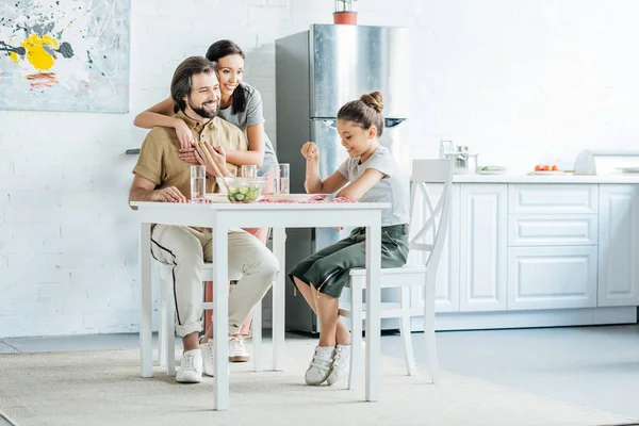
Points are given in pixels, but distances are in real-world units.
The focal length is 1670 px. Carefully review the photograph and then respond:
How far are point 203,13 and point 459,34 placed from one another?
1565 millimetres

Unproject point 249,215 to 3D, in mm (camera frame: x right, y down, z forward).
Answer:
(-213, 8, 5106)

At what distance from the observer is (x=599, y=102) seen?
31.8ft

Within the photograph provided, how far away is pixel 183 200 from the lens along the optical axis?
18.1 ft

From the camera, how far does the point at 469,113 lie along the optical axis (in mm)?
9194

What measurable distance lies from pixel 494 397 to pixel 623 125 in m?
4.57

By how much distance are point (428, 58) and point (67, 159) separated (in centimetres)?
216

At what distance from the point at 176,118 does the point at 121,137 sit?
2.03m

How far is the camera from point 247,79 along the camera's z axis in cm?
848

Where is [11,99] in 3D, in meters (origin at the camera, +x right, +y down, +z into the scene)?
(-1.44, -0.53, 7.81)

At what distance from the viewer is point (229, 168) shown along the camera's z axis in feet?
20.7

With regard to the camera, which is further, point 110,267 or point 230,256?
point 110,267

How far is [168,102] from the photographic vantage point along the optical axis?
6.57 meters

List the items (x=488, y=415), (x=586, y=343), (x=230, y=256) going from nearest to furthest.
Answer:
(x=488, y=415), (x=230, y=256), (x=586, y=343)

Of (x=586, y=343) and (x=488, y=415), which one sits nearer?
(x=488, y=415)

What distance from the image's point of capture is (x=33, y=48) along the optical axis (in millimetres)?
7833

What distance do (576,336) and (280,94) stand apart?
1912 millimetres

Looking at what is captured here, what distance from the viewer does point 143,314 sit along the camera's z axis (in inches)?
241

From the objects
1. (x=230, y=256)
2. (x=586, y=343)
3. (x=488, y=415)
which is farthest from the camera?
(x=586, y=343)

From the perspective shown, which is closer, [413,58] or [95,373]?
[95,373]

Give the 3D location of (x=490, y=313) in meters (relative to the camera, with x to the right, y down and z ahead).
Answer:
(0.88, 0.52, 8.59)

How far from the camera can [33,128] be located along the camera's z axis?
26.0ft

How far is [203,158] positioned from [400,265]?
81cm
